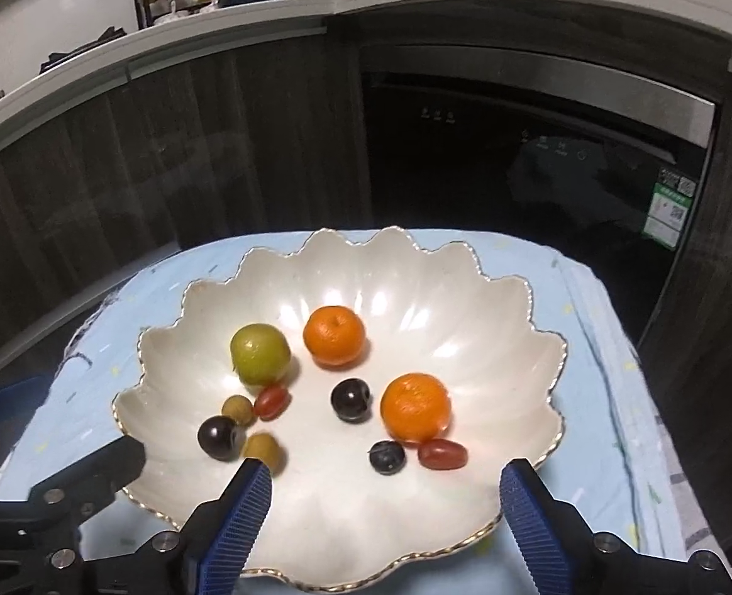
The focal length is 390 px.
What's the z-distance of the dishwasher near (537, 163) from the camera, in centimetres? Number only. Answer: 44.3
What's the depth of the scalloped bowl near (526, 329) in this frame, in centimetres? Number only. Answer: 23.5
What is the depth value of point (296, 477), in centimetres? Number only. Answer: 22.1
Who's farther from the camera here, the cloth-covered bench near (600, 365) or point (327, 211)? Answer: point (327, 211)
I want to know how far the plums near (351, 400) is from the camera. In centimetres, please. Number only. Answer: 24.3
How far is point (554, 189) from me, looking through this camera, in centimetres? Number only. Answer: 43.8
